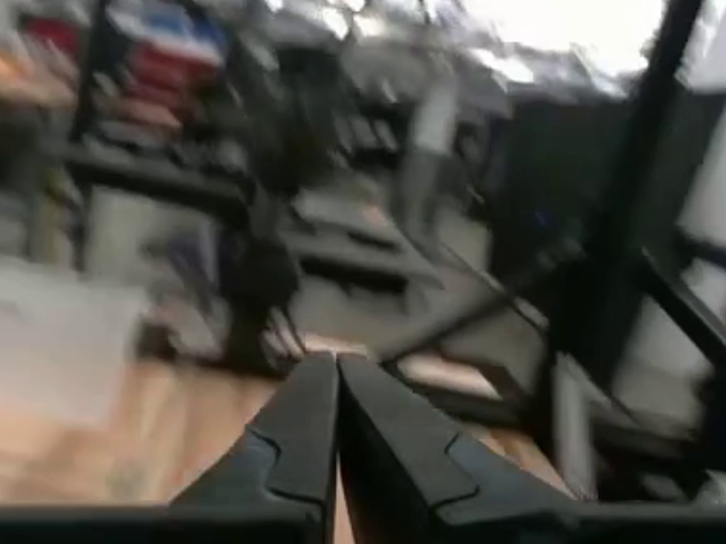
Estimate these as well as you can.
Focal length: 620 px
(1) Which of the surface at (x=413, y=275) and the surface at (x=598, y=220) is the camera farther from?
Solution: the surface at (x=413, y=275)
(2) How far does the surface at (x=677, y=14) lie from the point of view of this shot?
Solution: around 66.6 cm
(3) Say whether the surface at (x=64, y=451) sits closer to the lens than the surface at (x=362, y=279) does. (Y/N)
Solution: Y
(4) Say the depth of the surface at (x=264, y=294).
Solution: around 68.9 cm
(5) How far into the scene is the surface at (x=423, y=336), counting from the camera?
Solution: around 72.6 cm
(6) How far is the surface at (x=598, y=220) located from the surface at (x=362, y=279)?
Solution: around 53.6 cm
